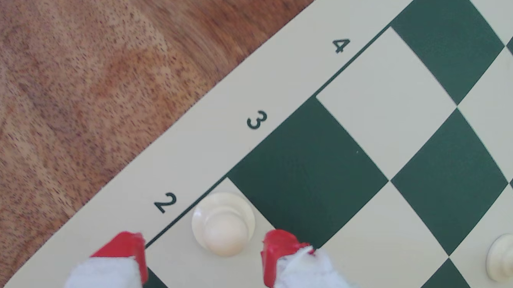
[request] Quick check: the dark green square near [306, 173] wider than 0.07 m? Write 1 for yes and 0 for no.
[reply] 0
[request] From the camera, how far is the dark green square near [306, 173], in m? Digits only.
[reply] 0.14
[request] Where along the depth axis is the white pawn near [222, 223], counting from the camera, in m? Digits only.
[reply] 0.13
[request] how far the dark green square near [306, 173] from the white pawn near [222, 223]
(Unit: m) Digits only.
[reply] 0.03
